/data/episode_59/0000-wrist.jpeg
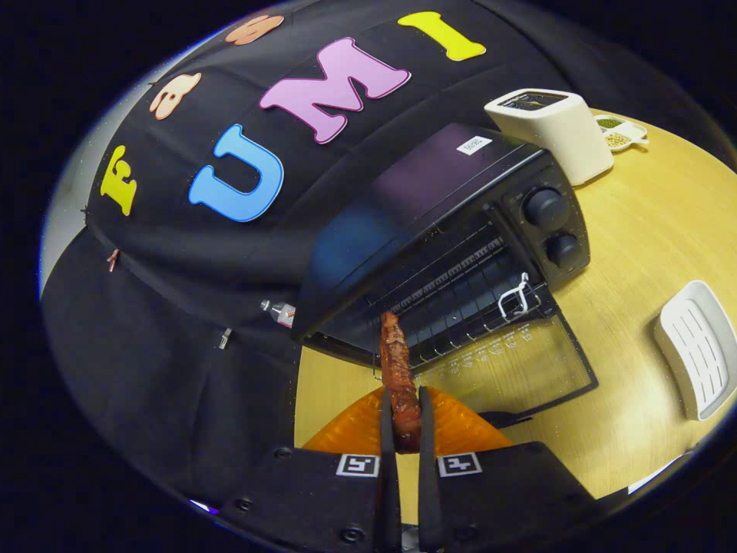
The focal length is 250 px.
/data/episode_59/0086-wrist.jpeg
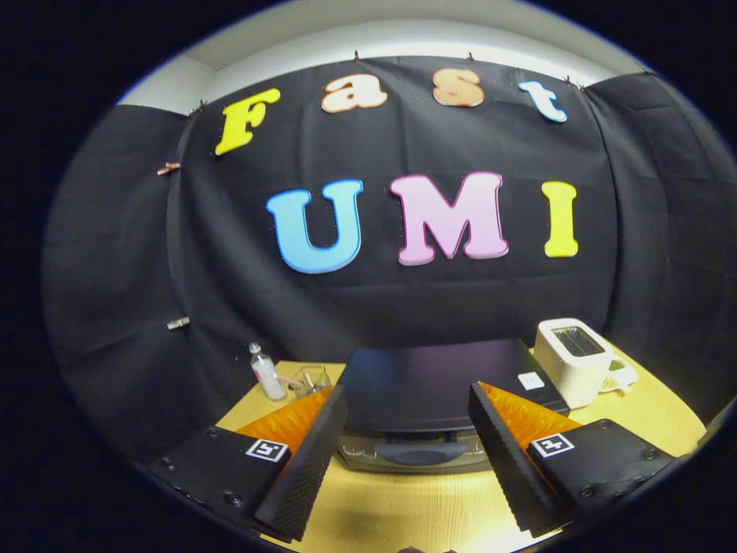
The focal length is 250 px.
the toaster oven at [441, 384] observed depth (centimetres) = 31.5
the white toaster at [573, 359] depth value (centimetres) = 31.7
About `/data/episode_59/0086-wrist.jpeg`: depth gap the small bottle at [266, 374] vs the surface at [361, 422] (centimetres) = 28.4
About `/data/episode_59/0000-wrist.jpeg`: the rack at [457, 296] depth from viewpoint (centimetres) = 32.9
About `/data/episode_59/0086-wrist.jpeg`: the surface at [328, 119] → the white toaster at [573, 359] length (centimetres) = 101.5
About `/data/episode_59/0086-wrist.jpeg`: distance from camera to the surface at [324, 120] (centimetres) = 69.3
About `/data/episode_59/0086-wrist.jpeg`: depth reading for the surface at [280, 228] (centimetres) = 77.8
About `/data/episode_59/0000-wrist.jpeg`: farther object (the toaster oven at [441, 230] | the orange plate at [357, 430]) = toaster oven
